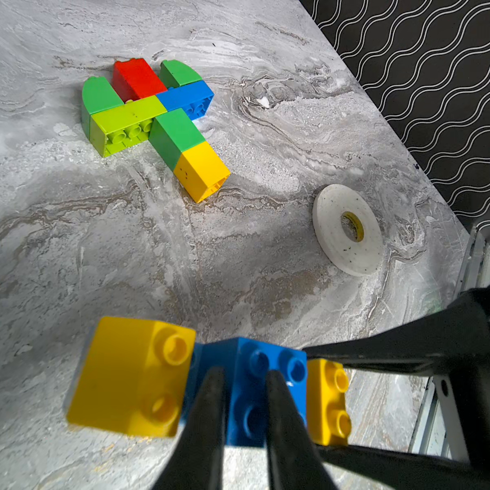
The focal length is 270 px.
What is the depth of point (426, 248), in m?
0.46
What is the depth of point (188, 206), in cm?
26.6
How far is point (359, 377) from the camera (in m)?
0.29
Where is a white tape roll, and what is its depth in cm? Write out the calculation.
Location: (348, 228)
Endpoints: (332, 184), (362, 275)
Span in the image = sqrt((362 - 332)^2 + (275 - 184)^2) = 96 px
Real span ≈ 12.0 cm
Distance = focal length * real span / span in the image = 270 * 12.0 / 96 = 33.8 cm
